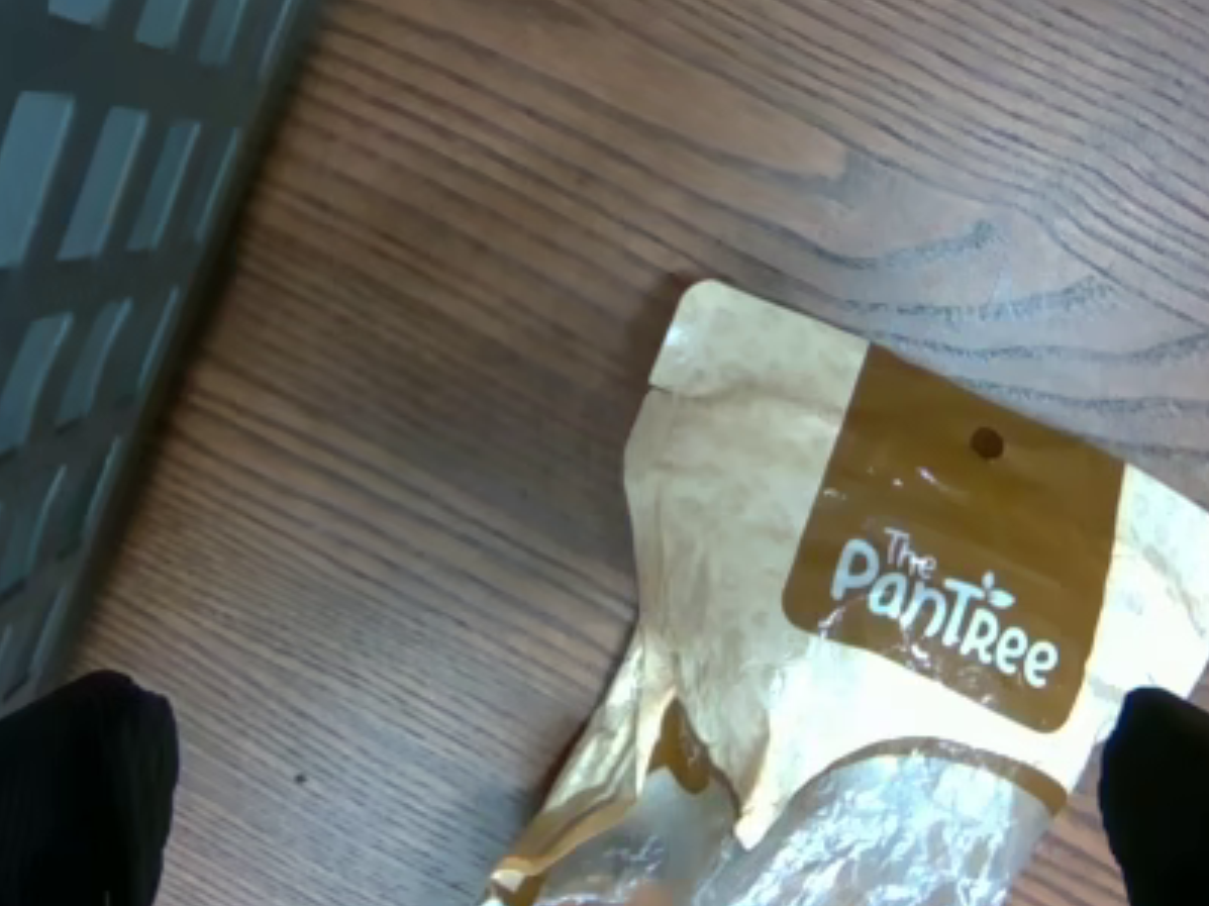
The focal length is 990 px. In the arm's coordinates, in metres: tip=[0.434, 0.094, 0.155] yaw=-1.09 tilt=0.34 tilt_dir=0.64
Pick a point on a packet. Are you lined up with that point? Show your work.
Packet: pixel (922, 577)
Where the gripper would land: (655, 469)
Gap right in the picture ~ 0.057 m
Gap up in the picture ~ -0.020 m
Picture right, in the arm's axes = (cos(yaw), sin(yaw)) = (cos(-1.09), sin(-1.09)) = (0.462, -0.887)
Picture up, in the arm's axes = (-sin(yaw), cos(yaw)) = (0.887, 0.462)
Move = gap right * picture right + gap up * picture up = 0.057 * (0.462, -0.887) + (-0.020) * (0.887, 0.462) = (0.009, -0.060) m
New position = tip + move = (0.434, 0.094) + (0.009, -0.060) = (0.443, 0.034) m
Length of the move = sqrt(0.009**2 + (-0.060)**2) = 0.061 m
Lined up (within 0.02 m)? 0.061 >= 0.02, so no
